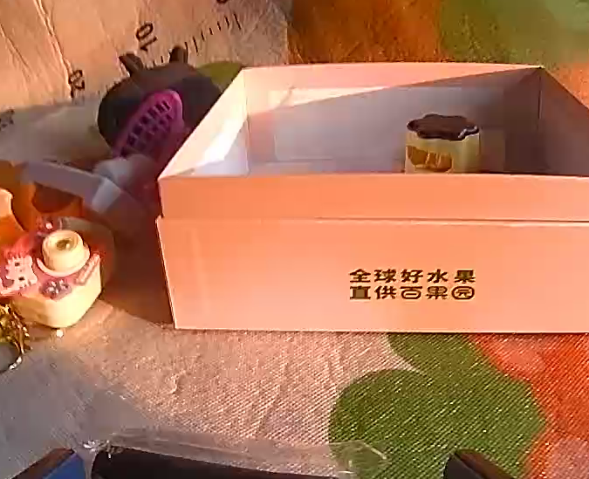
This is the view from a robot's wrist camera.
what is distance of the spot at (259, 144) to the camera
41.8 cm
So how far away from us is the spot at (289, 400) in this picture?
22.6 cm
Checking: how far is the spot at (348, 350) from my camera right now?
24.9 cm
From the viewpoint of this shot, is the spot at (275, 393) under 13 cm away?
no
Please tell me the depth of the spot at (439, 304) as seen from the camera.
24.5 cm
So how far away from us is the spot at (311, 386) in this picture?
23.2 cm
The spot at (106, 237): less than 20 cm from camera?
no
